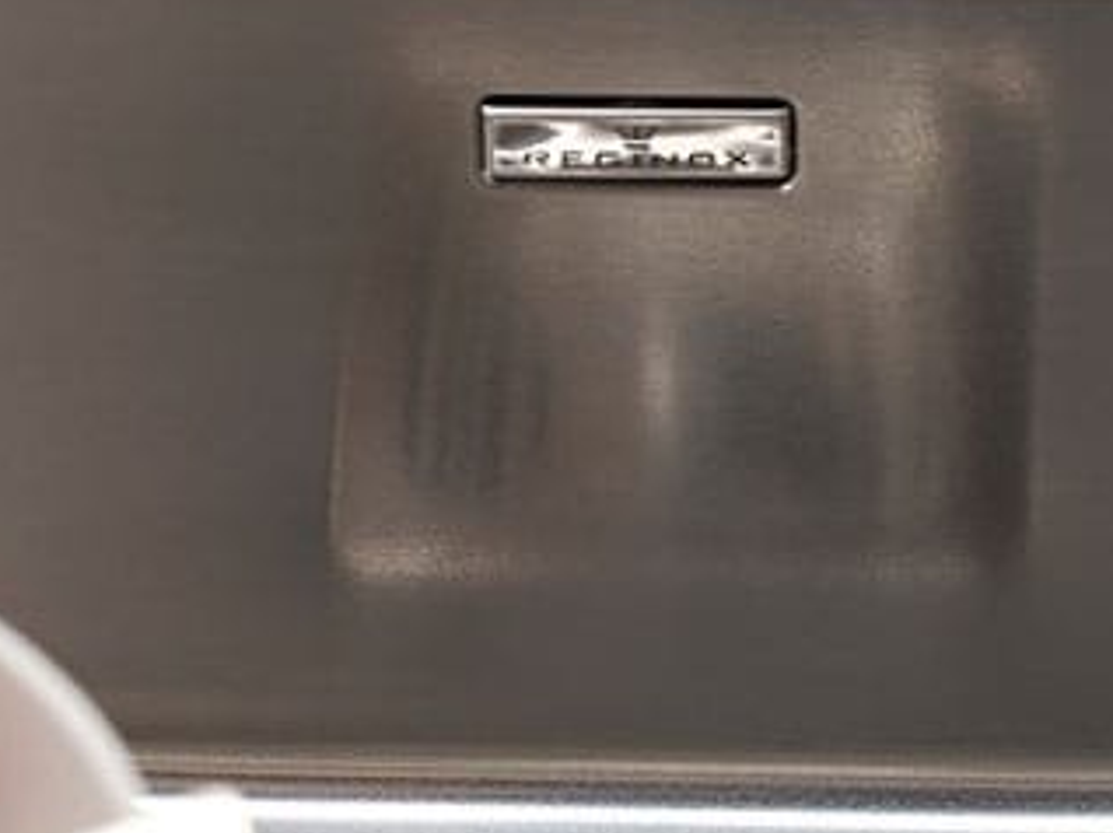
The spot at 950,631 and the reginox logo badge at pixel 635,141 sit about 10.3 centimeters from each other.
The distance from the camera to the reginox logo badge at pixel 635,141 is 88.1 centimeters.
From where the picture was taken, the spot at 701,789 is about 96.0 centimeters away.
The vector from the spot at 701,789 to the spot at 176,271 has a length of 12.4 centimeters.
From the viewpoint of this photo, the spot at 176,271 is 89.2 centimeters away.
